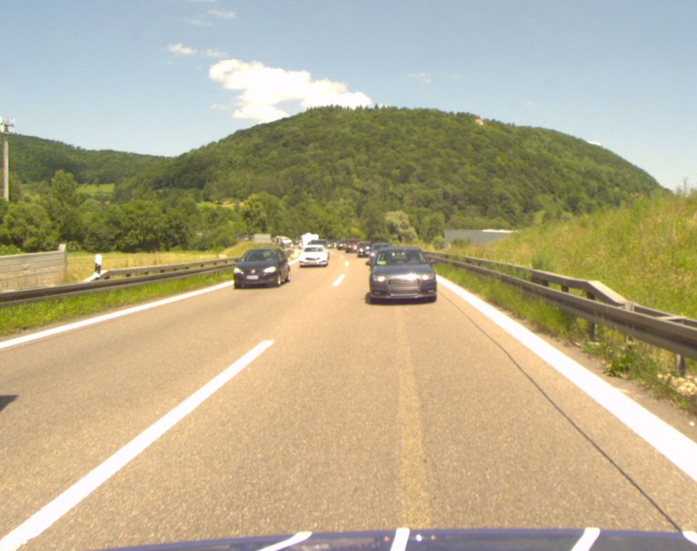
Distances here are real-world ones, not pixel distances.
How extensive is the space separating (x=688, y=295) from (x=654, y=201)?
39.1 ft

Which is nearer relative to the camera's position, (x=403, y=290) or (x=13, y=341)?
(x=13, y=341)

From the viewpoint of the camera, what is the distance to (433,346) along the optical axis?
882 cm

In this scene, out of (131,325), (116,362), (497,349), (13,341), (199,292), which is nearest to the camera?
(497,349)

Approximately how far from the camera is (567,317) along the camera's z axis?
27.9ft

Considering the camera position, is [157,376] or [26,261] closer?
[157,376]

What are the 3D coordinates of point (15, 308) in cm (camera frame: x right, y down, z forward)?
(-641, 62, 1171)

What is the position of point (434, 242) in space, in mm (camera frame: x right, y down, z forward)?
(5707, -2135, 35951)

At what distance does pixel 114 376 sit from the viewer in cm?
783

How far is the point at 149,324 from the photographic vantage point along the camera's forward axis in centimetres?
1279

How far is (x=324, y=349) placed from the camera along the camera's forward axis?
8969 millimetres

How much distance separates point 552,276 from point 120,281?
12886mm

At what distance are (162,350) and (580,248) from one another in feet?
46.1

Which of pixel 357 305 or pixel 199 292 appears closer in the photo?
pixel 357 305

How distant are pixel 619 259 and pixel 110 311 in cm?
1337

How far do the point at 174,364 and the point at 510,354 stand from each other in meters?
4.82

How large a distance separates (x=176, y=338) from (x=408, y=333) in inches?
168

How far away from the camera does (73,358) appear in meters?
9.27

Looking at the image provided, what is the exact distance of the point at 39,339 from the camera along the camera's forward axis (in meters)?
11.1

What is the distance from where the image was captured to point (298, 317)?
508 inches

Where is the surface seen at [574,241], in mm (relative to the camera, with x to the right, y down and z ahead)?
(9089, -1368, 21496)

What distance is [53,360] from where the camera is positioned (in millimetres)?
9161

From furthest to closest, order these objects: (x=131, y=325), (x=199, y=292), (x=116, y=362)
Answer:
1. (x=199, y=292)
2. (x=131, y=325)
3. (x=116, y=362)
